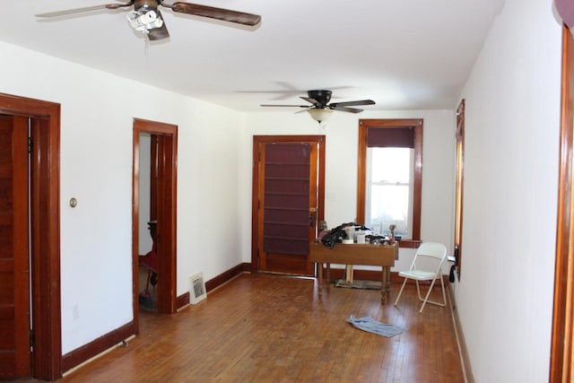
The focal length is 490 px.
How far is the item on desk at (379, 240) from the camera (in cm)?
615.6
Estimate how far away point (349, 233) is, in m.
6.195
